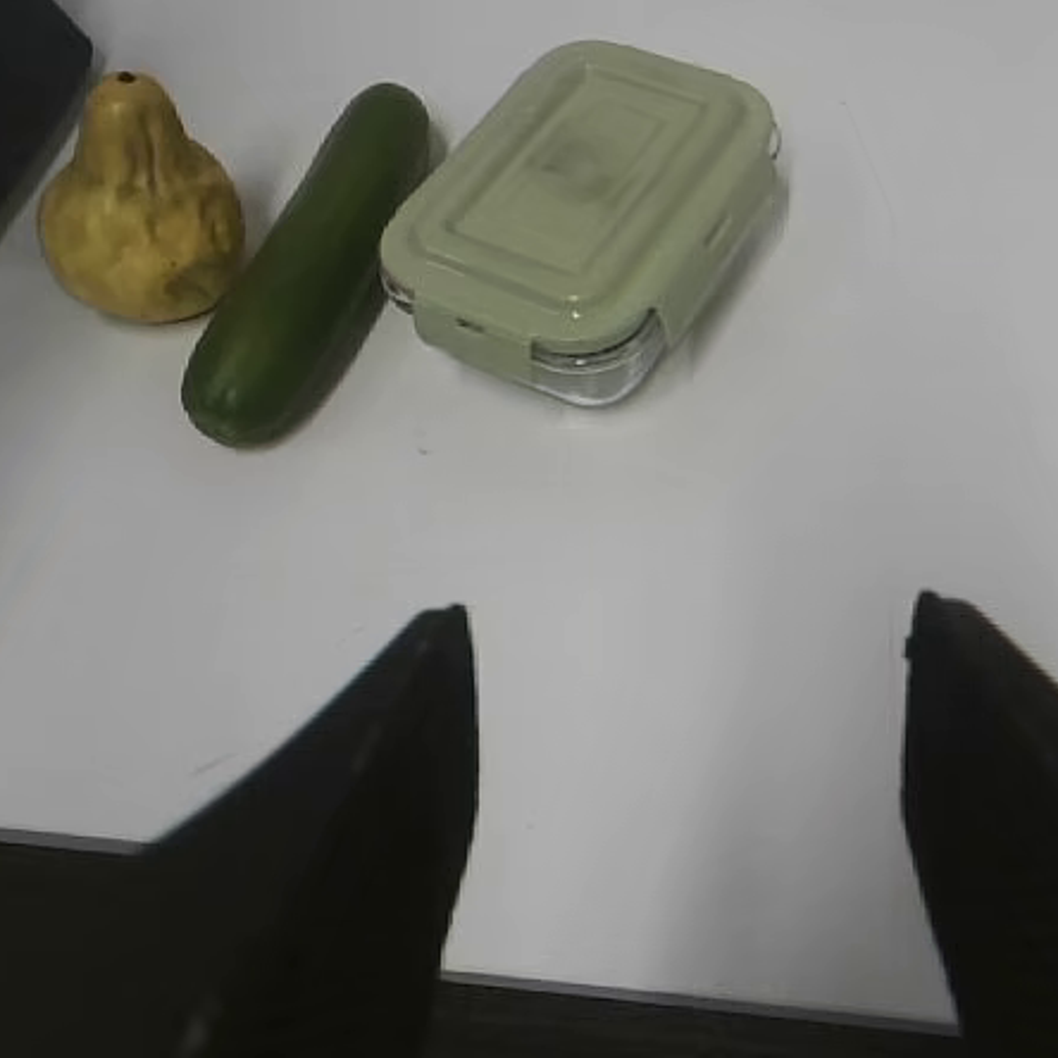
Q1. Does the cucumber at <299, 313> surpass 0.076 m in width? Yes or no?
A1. No.

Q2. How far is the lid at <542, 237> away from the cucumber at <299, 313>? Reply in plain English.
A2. The lid at <542, 237> and the cucumber at <299, 313> sit about 0.093 m from each other.

